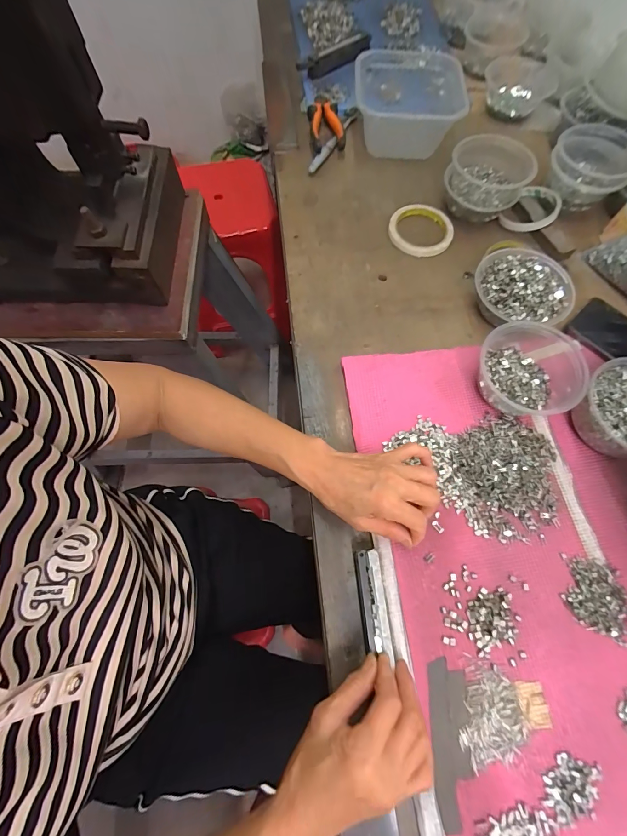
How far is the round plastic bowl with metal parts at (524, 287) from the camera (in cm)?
46.6
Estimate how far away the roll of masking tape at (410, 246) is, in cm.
54.1
